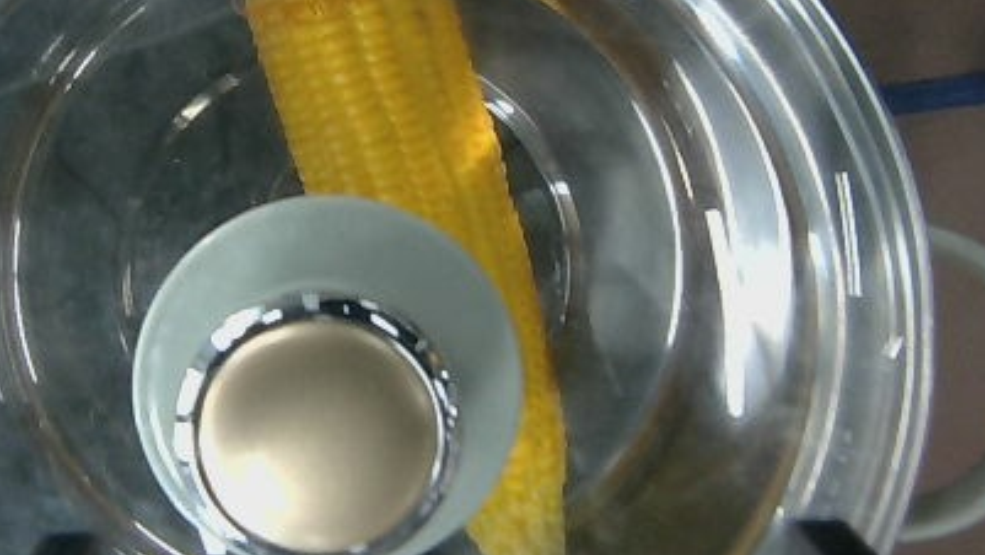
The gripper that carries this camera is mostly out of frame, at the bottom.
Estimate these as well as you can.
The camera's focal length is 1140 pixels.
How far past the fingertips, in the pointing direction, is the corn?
About 12.2 cm.
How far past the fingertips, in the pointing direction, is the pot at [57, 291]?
About 14.8 cm.
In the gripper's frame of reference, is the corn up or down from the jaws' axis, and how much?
Up: 6.8 cm.
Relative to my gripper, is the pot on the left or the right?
Left.
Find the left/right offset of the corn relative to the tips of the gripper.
Left: 0.9 cm.
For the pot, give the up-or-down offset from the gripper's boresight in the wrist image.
Up: 0.2 cm.
